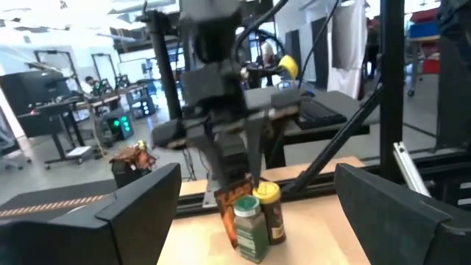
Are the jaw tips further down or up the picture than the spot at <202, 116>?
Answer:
down
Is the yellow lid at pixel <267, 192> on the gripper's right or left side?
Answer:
right
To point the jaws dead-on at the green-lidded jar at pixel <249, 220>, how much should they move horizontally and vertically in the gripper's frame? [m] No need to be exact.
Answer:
0.01 m to the right, 0.20 m down
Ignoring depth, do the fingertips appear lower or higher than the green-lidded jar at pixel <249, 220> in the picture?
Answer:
higher
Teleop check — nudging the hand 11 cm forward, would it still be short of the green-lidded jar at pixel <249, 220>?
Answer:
yes
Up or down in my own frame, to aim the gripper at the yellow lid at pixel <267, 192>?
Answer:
down
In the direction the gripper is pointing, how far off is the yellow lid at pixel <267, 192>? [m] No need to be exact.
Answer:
0.26 m
